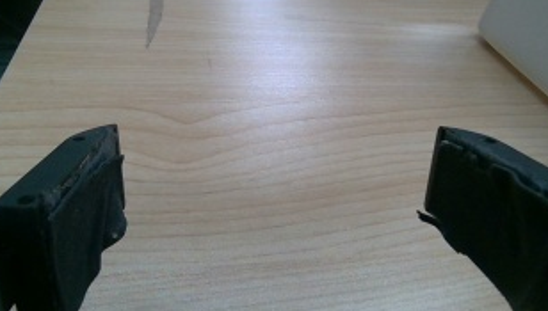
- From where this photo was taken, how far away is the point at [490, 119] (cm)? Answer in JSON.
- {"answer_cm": 25.8}
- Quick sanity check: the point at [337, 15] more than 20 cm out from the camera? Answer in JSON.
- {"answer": true}
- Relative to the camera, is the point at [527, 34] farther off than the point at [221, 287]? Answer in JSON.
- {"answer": true}
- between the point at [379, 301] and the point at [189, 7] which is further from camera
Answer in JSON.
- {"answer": "point at [189, 7]"}
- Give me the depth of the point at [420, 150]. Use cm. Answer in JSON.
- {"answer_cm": 22.6}
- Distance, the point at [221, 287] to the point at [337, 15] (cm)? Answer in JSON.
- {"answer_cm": 27.5}
